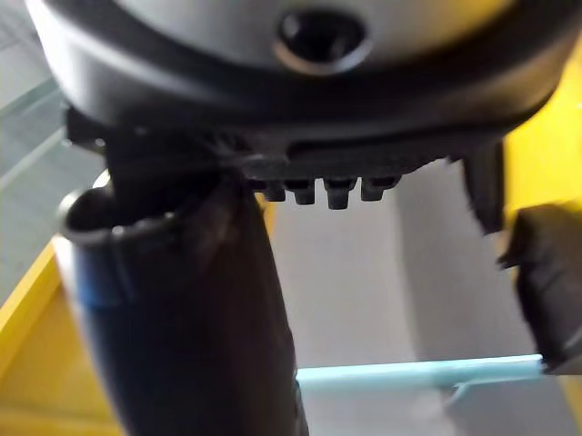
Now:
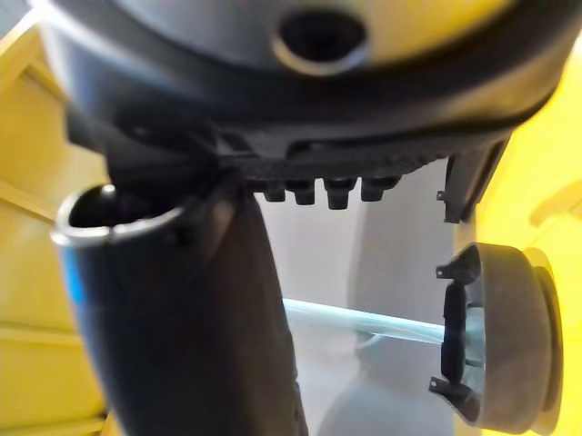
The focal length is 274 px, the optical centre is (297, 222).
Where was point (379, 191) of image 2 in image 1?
on the gripper
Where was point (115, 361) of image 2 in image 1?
on the gripper
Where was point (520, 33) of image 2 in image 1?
on the gripper
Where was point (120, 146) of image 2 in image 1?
on the gripper
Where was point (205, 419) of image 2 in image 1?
on the gripper
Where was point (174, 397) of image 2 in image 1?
on the gripper
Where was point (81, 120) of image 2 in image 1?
on the gripper
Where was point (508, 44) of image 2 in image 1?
on the gripper
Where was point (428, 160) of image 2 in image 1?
on the gripper
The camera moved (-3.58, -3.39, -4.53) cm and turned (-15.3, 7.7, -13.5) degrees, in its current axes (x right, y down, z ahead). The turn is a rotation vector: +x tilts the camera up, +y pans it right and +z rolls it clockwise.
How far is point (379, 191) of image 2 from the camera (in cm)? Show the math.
In image 1: it moves with the camera, so can't triangulate
Depth ≈ 11.3 cm
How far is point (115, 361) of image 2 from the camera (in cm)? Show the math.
In image 1: it moves with the camera, so can't triangulate
Depth ≈ 5.4 cm
